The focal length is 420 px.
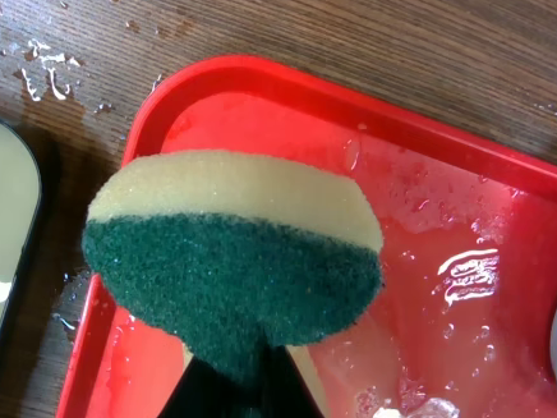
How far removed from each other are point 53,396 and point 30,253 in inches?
3.38

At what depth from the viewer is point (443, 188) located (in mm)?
212

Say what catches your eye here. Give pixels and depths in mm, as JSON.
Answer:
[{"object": "yellow-and-green sponge", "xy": [231, 247], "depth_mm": 75}]

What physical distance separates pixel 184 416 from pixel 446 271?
19.4cm

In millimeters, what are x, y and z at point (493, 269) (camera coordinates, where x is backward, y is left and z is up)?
(-229, -114, -32)

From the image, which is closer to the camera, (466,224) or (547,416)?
(466,224)

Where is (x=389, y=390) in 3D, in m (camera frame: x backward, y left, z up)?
(-0.242, -0.063, -0.104)

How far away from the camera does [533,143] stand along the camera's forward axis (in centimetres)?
21.5

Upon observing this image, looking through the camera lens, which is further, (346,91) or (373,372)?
(373,372)

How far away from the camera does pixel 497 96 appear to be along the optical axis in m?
0.206

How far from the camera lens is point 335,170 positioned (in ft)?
0.664

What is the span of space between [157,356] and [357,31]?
18.9 centimetres

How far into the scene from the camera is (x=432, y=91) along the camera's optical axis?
20.1 centimetres

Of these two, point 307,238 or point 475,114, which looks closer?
point 307,238

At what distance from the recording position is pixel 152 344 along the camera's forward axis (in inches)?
8.45

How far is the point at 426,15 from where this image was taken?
0.192 metres

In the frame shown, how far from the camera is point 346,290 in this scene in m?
0.080

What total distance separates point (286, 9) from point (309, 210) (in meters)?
0.135
